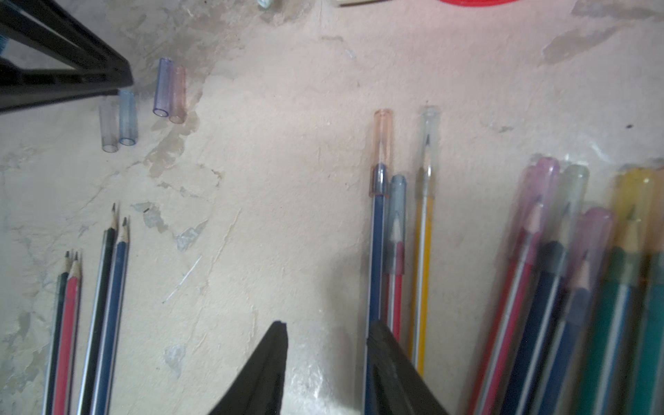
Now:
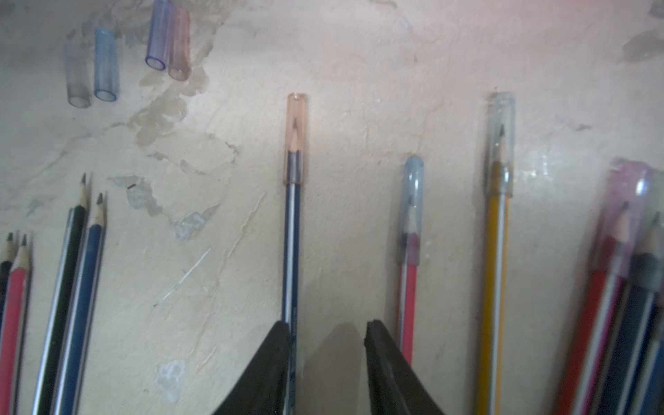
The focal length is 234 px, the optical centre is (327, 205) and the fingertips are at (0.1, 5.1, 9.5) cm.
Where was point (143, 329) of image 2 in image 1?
[155, 321]
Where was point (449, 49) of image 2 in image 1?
[387, 72]
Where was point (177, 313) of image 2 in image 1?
[178, 307]
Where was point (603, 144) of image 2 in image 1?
[524, 142]
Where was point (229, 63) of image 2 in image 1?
[214, 105]
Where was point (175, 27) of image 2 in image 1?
[174, 82]
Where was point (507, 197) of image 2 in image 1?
[430, 199]
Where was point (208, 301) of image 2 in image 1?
[200, 298]
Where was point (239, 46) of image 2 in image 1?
[222, 91]
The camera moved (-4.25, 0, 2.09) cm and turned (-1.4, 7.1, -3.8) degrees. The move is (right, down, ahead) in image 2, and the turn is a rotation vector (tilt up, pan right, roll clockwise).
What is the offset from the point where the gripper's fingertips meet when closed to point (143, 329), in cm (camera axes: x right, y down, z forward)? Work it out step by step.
Match in image 1: (155, 321)
Lens distortion: small
Without the rotation = (155, 321) rotated by (1.4, -7.1, 3.8) degrees = (100, 313)
Shift in x = 100 − 143 = -43 px
Pixels from centre = 100 − 327 = -227 px
Depth = (focal length × move right − pixels from centre × move ahead) / shift = (234 × (-4.25) − (-227) × 2.09) / (-43) = (-994.5 − (-474.43)) / (-43) = -520.07 / (-43) = 12.1 cm
Right of the camera ≈ -9.6 cm
Down from the camera ≈ 6.0 cm
From the fingertips = (right, down, depth) − fingertips = (-9.6, 6.0, 12.1) − (0.1, 5.1, 9.5) = (-9.7, 0.9, 2.6) cm
If I closed now, would that point be between the fingertips? no
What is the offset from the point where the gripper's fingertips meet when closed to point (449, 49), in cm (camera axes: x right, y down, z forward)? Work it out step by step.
Match in image 1: (387, 72)
Lens distortion: small
Without the rotation = (387, 72) rotated by (1.4, -7.1, 3.8) degrees = (366, 71)
Shift in x = 366 − 449 = -83 px
Pixels from centre = 366 − 327 = 39 px
Depth = (focal length × move right − pixels from centre × move ahead) / shift = (234 × (-4.25) − 39 × 2.09) / (-83) = (-994.5 − 81.51) / (-83) = -1076.01 / (-83) = 13.0 cm
Right of the camera ≈ 6.8 cm
Down from the camera ≈ -8.1 cm
From the fingertips = (right, down, depth) − fingertips = (6.8, -8.1, 13.0) − (0.1, 5.1, 9.5) = (6.7, -13.2, 3.5) cm
If I closed now, would that point be between the fingertips? no
